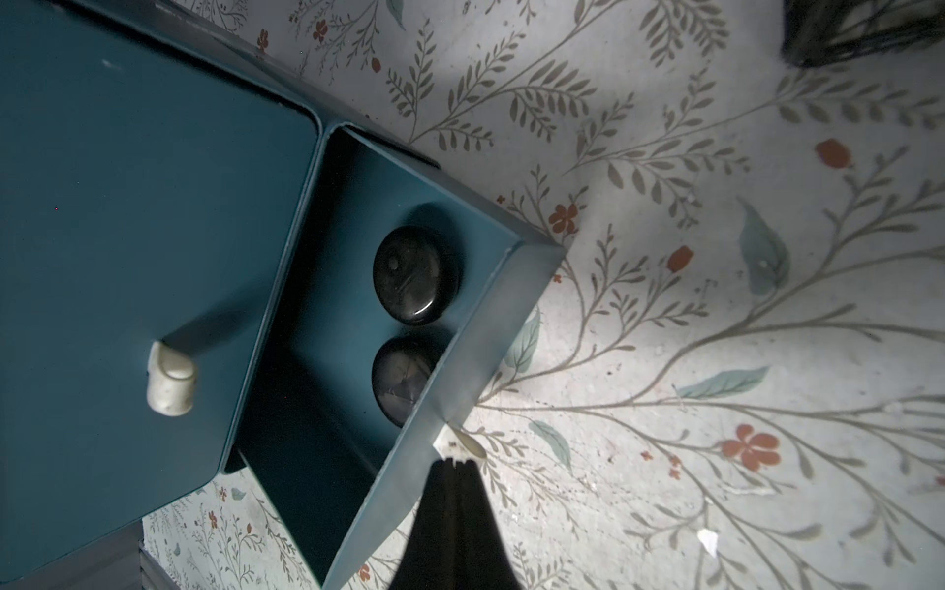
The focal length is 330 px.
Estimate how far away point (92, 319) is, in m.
0.096
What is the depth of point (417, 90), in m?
0.190
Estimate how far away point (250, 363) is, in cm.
14.8
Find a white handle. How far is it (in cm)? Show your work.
Location: (172, 369)
Opposite edges: (149, 376), (195, 383)
Apparent size = √((195 − 149)² + (383 − 376)²) = 47 px
Actual size ≈ 1.4 cm
Depth = focal length × actual size / apparent size = 330 × 1.4 / 47 = 9.8 cm
